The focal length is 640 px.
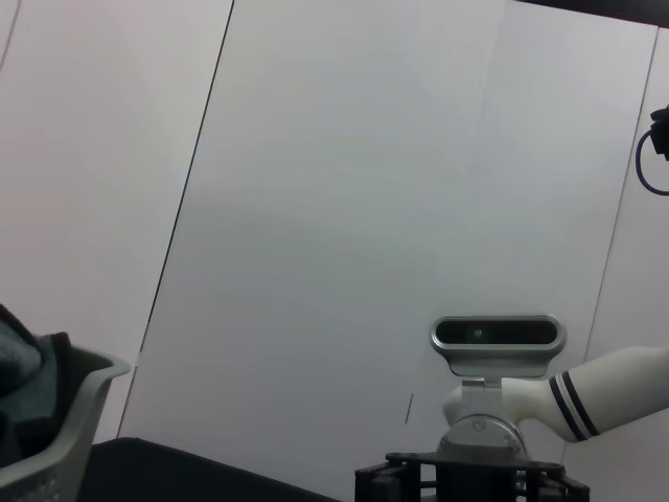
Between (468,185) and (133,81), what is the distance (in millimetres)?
481

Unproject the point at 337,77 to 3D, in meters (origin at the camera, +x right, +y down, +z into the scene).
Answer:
(0.014, -0.257, 0.931)

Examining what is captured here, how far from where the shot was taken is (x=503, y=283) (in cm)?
96.5

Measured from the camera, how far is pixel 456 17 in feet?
3.055

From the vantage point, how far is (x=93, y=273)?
0.757 m

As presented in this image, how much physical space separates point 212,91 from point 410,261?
38.0 centimetres

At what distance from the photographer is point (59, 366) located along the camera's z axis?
35.8cm

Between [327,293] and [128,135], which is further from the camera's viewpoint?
[327,293]

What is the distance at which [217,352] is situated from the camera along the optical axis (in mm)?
913

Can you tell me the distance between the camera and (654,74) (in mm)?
1146

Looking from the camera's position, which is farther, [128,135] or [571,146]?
[571,146]

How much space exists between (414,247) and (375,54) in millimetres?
287

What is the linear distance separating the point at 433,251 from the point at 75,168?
0.486 metres

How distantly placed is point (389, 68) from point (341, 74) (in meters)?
0.070

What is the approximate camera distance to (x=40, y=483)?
0.292 m

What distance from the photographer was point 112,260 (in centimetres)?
78.9

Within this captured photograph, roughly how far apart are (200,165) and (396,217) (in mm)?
295

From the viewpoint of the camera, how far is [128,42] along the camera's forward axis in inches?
27.97

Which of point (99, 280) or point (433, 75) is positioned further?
point (433, 75)

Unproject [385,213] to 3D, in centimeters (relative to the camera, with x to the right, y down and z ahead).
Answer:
(8.3, -5.8, 91.6)

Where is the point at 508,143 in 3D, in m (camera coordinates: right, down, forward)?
(0.275, -0.168, 0.973)
